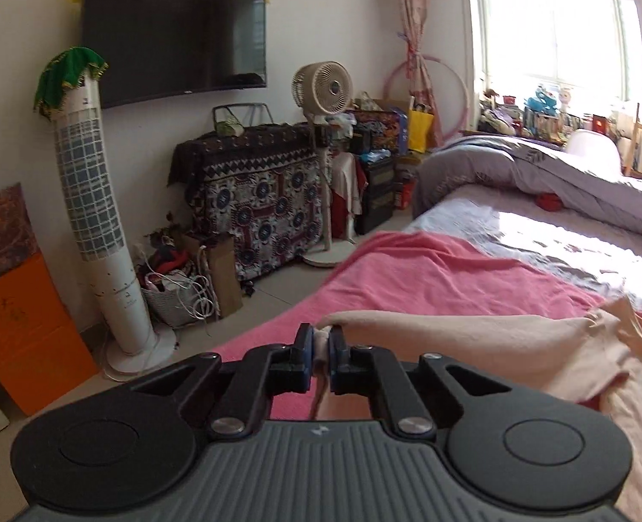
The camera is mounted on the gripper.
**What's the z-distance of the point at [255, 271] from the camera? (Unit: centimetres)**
The depth is 143 cm.

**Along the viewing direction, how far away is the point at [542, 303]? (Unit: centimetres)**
The point at [542, 303] sits about 42 cm away.

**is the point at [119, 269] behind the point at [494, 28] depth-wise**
No.

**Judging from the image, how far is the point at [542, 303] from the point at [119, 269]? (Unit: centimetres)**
About 111 cm.

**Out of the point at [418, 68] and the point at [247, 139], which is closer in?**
The nearer one is the point at [247, 139].

